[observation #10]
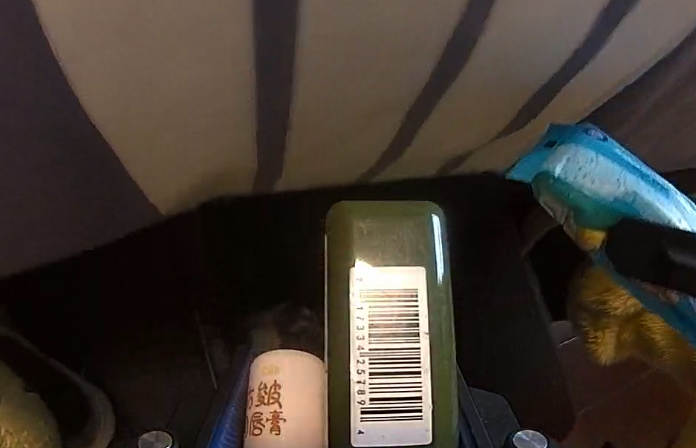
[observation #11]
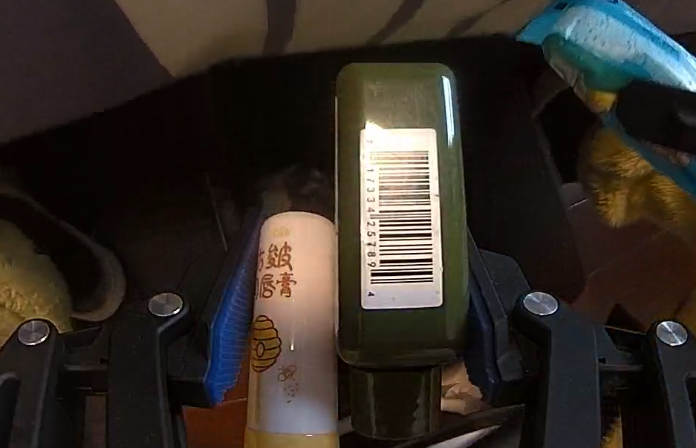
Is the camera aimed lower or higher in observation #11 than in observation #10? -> lower
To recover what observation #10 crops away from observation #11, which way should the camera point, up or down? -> down
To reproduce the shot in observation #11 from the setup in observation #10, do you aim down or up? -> down
